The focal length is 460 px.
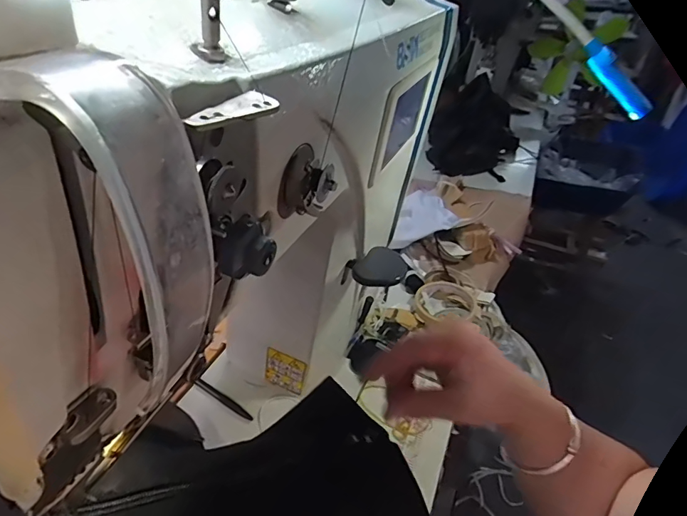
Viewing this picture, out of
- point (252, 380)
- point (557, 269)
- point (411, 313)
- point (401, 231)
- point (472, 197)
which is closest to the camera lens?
point (252, 380)

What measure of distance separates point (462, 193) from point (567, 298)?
1175 millimetres

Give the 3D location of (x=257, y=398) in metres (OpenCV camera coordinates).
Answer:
(-0.100, 0.163, 0.531)

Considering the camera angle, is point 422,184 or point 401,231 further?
point 422,184

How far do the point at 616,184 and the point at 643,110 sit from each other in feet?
5.737

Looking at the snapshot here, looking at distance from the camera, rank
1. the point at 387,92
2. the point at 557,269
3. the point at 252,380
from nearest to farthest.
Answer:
the point at 387,92 → the point at 252,380 → the point at 557,269

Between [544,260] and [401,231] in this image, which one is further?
[544,260]

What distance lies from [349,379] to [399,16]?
0.413m

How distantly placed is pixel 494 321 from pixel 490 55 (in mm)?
901

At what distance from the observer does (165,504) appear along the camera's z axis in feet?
0.831

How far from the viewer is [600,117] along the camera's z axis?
2264 millimetres

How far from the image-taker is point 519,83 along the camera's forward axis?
156.4 centimetres

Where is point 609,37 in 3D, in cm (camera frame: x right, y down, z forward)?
(86.2, -71.5, 147.8)

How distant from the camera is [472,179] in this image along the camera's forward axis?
1033mm

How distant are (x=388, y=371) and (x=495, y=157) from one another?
946 millimetres

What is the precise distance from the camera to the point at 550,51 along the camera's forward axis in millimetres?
1526

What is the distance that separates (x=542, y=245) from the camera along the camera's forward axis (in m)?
2.075

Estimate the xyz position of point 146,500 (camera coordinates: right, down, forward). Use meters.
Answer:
(-0.109, 0.135, 0.253)

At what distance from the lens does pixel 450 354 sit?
1.026 ft

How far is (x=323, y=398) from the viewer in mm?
356

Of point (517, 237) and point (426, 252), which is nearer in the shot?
point (426, 252)

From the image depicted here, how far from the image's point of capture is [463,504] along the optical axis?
3.733ft

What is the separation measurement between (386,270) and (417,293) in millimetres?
254
